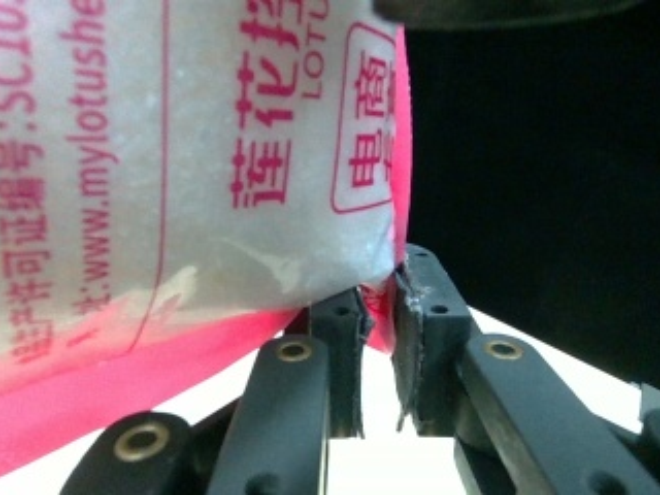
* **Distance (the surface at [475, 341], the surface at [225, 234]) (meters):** 0.045
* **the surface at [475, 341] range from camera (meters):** 0.075
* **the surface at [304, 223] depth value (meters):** 0.078
